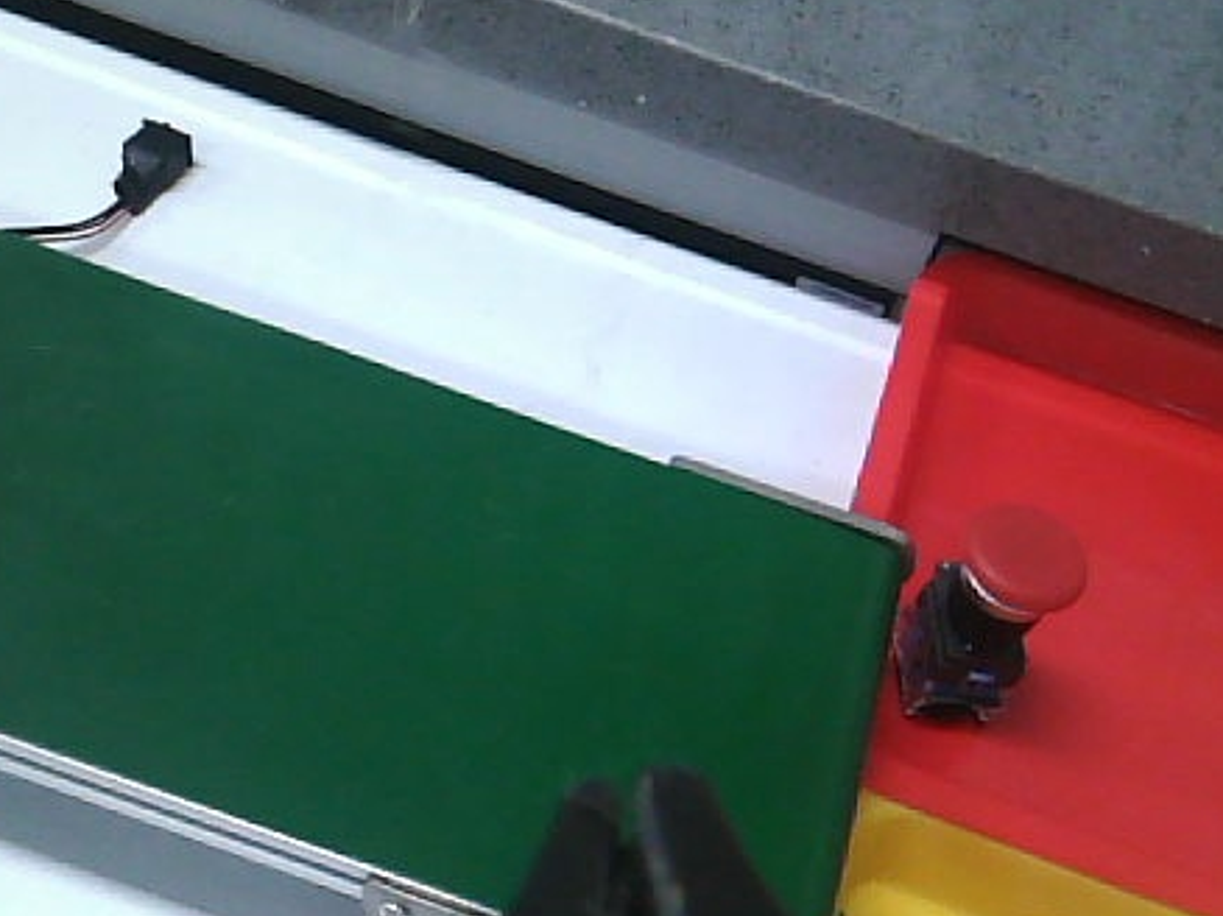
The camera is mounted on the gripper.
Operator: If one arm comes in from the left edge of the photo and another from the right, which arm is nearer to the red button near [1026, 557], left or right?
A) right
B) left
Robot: A
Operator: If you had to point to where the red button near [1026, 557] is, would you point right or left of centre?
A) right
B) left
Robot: A
